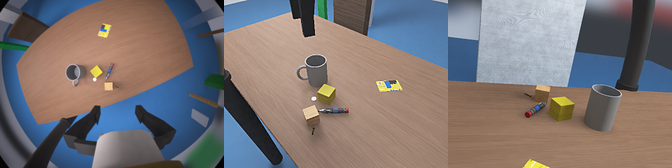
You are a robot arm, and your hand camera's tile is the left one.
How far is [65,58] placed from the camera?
42.2 centimetres

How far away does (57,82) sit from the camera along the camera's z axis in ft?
1.466

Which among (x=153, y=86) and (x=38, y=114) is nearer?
(x=153, y=86)

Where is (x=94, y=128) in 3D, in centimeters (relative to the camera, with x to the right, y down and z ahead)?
(-34.6, 88.3, 145.8)

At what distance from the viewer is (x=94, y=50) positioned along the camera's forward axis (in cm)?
41.7

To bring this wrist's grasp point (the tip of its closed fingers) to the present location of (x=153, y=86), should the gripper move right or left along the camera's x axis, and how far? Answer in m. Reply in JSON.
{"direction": "right", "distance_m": 0.235}

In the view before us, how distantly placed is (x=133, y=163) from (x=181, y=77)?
1.911 metres

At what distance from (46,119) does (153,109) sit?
162.8 cm

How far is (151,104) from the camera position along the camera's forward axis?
136.8 cm

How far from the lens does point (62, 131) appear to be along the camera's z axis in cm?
38.2

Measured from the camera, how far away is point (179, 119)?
4.801 feet

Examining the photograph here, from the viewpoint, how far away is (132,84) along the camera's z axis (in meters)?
0.449

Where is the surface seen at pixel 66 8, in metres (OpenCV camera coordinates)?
(-0.947, -1.581, 1.029)

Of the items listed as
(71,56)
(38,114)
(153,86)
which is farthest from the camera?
(38,114)

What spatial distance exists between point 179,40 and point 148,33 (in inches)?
10.54

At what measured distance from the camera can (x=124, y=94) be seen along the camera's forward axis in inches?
18.08

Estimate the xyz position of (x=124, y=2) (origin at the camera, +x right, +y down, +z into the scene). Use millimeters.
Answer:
(83, -539, 355)

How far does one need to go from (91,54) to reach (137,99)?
3.828ft

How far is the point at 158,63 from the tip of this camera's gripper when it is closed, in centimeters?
42.3

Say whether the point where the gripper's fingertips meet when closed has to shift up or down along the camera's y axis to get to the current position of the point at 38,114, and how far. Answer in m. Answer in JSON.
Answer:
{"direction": "down", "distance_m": 0.230}

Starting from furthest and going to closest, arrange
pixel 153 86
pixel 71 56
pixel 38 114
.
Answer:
pixel 38 114 > pixel 153 86 > pixel 71 56

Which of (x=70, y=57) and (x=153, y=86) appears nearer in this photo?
(x=70, y=57)

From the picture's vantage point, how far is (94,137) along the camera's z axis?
1.509 metres

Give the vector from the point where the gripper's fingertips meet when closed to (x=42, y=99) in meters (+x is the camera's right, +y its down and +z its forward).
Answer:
(-0.553, 0.078, 0.330)

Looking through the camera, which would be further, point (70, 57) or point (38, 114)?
point (38, 114)

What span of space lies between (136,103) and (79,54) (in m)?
1.235

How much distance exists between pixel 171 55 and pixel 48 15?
7.946 ft
